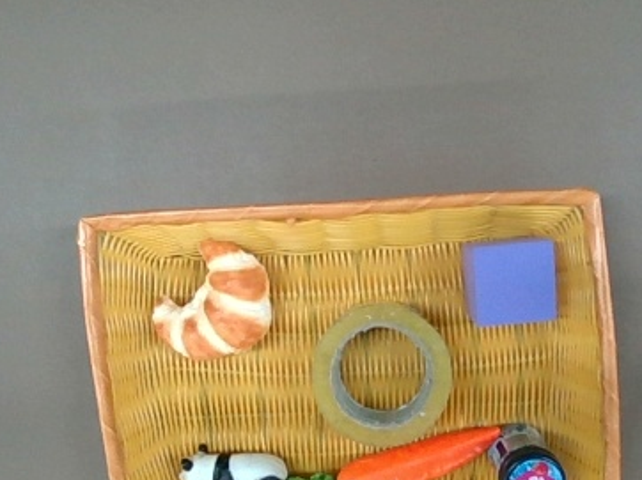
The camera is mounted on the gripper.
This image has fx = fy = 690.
Q: What's the depth of point <54, 94> in this frame? Measure in centimetres. Digits only.
A: 60.1
Q: what depth is point <630, 387> at
Measure in centimetres. Digits only.
A: 55.8
Q: how far between point <54, 94> and point <9, 259>
Measure in centimetres. Digits only.
A: 14.4
Q: Report the depth value at point <226, 107>. Measure in centimetres. Digits only.
A: 58.8
Q: What depth would a depth sensor at the camera report for point <9, 259>? Measure in centimetres. Digits only.
A: 60.6
Q: Is point <467, 289> less than 42 cm from the camera?
A: No.
